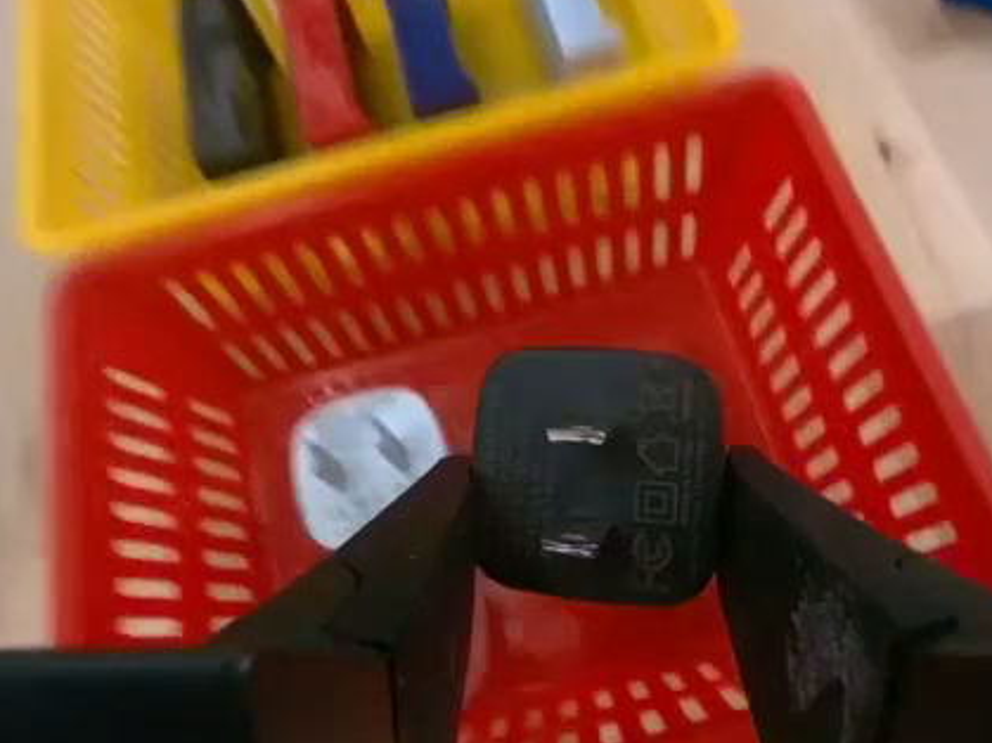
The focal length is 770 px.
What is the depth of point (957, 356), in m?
0.18
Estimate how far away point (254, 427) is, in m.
0.19
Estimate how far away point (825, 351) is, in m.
0.15
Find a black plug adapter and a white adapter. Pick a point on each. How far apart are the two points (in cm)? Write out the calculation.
Black plug adapter: at (597, 476), depth ~ 9.5 cm
White adapter: at (363, 460), depth ~ 15.0 cm
Offset in the image plane ~ 4.1 cm
Depth offset = 15.0 - 9.5 = 5.5 cm
Total distance = sqrt(offset in the image plane**2 + depth offset**2) = sqrt(4.1**2 + 5.5**2) = 6.9 cm
